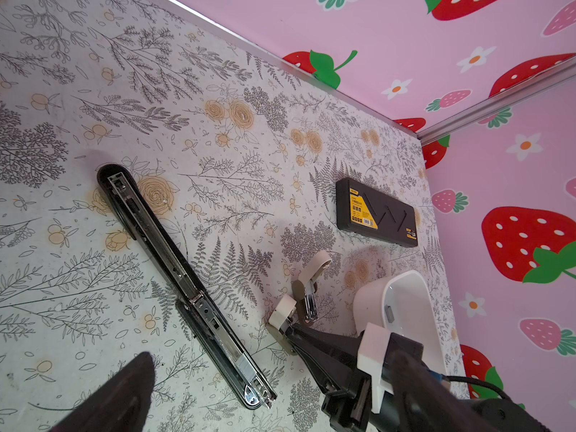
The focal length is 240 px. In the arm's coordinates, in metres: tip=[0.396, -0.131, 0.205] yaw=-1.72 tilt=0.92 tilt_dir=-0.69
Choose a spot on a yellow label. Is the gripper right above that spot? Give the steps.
Yellow label: at (362, 218)
Going straight down, the gripper lands at: (166, 328)
Gap right in the image ≈ 0.310 m
Gap up in the image ≈ 0.159 m
Image right, in the arm's axes = (cos(yaw), sin(yaw)) = (cos(-1.72), sin(-1.72)) = (-0.149, -0.989)
Image up, in the arm's axes = (-sin(yaw), cos(yaw)) = (0.989, -0.149)
Move = gap right · image right + gap up · image up = 0.310 · (-0.149, -0.989) + 0.159 · (0.989, -0.149) = (0.111, -0.330) m
New position = tip + move = (0.396, -0.131) + (0.111, -0.330) = (0.507, -0.461) m
Length of the move = √(0.111² + (-0.330)²) = 0.348 m
Lined up (within 0.02 m)? 0.348 ≥ 0.02, so no
